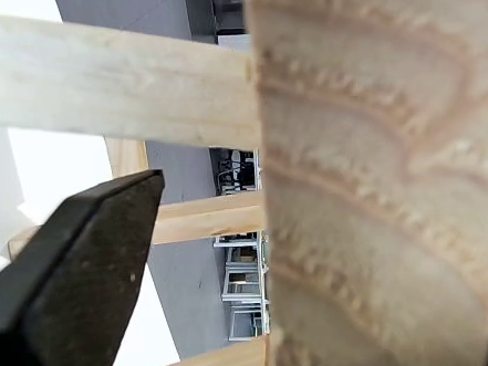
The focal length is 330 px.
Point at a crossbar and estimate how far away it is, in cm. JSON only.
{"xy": [76, 75], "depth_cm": 6.6}
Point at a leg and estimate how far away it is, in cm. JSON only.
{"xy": [397, 169], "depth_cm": 4.0}
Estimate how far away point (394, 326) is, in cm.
4.7
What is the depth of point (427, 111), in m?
0.038
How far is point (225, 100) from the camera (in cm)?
7.6
